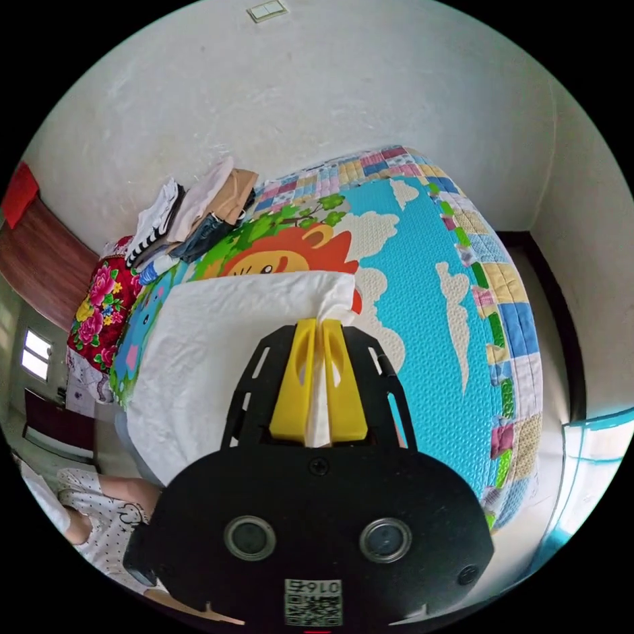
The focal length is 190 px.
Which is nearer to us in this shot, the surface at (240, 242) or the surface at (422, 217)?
surface at (422, 217)

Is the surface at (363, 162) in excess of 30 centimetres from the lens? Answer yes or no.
Yes.

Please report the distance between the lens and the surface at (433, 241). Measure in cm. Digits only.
36.0

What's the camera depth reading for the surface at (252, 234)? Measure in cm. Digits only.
68.2

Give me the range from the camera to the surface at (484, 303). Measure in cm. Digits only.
26.6

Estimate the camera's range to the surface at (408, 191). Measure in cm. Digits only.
46.9

